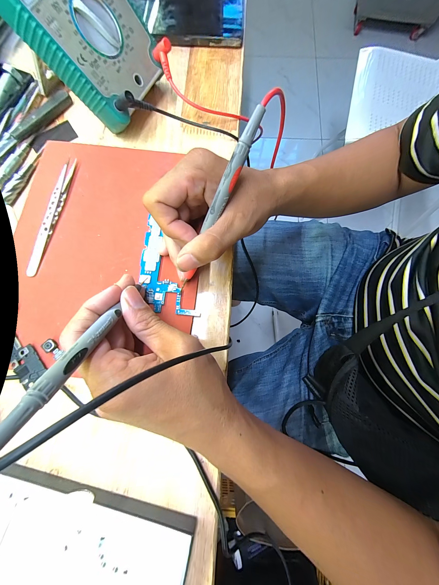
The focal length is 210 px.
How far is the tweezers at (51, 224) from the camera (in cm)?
21.9
